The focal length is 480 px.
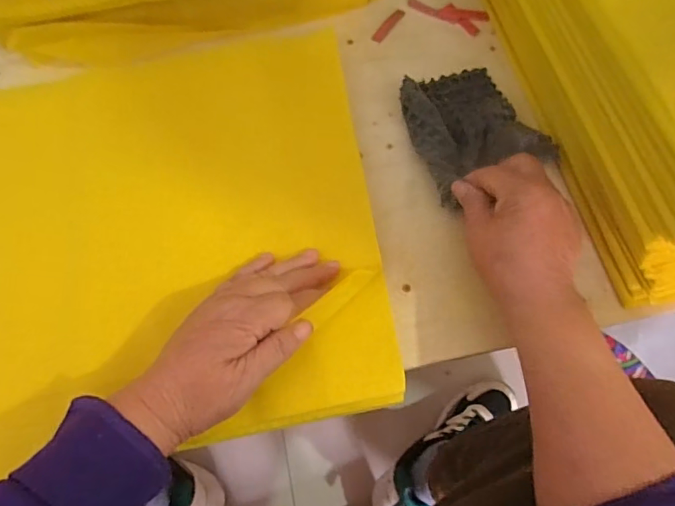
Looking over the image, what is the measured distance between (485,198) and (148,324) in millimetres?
257

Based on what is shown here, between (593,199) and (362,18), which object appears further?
(362,18)

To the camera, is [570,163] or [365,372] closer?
[365,372]

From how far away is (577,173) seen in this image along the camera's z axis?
1.260ft

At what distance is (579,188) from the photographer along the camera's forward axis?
386mm

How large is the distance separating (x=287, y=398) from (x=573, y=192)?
28.5 centimetres

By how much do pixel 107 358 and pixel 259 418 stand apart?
112 mm

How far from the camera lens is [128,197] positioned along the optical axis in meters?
0.372

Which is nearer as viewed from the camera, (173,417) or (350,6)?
(173,417)

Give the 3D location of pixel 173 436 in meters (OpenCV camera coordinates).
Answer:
(-0.095, 0.107, 0.276)

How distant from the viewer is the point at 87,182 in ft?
1.227

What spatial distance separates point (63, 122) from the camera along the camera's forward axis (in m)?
0.394

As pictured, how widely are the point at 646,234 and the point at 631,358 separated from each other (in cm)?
42.8

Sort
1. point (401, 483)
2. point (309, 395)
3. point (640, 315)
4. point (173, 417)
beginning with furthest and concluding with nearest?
point (401, 483), point (640, 315), point (309, 395), point (173, 417)

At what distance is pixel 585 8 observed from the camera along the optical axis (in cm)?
29.5

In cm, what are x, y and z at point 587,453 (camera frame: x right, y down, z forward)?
(13.7, 11.0, 25.5)

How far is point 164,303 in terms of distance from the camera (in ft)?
1.128

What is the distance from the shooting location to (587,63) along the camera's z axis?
1.014 ft

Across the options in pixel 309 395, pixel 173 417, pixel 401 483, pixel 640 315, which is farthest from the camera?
pixel 401 483

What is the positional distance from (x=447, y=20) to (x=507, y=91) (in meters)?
0.101

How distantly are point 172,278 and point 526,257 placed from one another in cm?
24.7

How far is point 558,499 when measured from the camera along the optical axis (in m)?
0.263

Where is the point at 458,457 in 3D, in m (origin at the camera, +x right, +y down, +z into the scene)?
(0.129, 0.218, 0.498)
